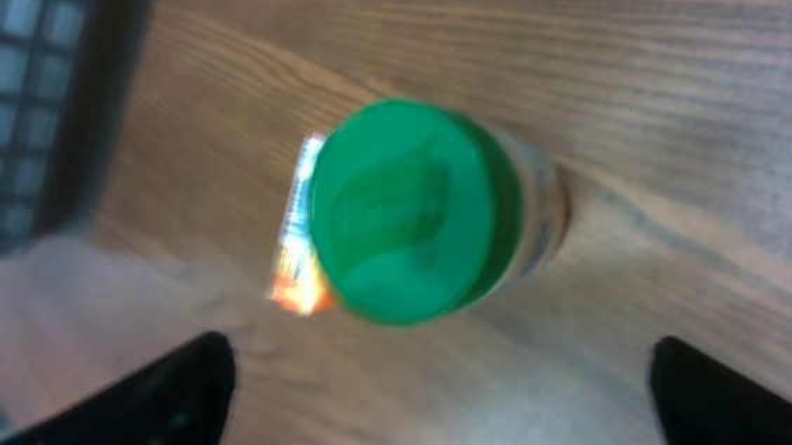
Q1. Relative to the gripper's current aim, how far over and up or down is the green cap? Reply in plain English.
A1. 0.8 cm left and 2.0 cm up to line up with the green cap.

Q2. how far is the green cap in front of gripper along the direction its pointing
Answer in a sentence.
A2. The green cap is 4.2 cm ahead.

